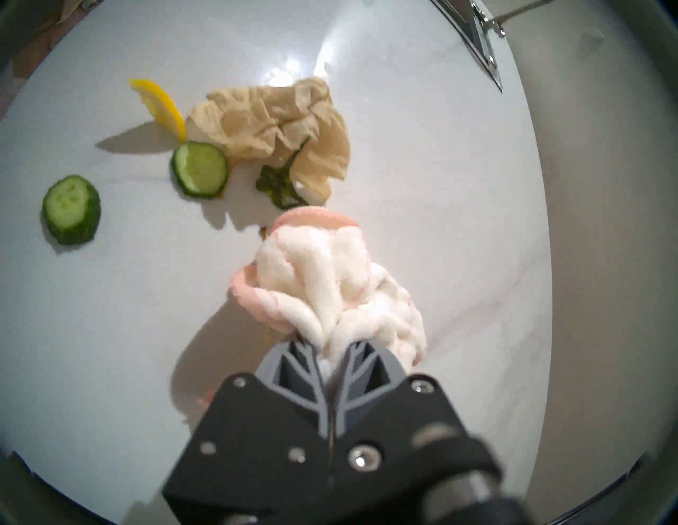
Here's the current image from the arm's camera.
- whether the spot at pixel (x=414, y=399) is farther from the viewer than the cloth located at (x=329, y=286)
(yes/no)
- No.
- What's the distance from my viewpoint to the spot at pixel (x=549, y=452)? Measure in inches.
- Close to 21.2 in.
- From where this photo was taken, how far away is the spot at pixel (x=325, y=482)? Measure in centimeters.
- Roughly 4.4 cm from the viewpoint.
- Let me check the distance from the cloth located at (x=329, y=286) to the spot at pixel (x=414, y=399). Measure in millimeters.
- My estimate is 49 mm.
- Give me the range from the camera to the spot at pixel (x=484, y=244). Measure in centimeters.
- I'd estimate 31.9 cm.
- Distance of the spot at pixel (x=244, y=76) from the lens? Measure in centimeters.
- The depth is 14.6 cm.
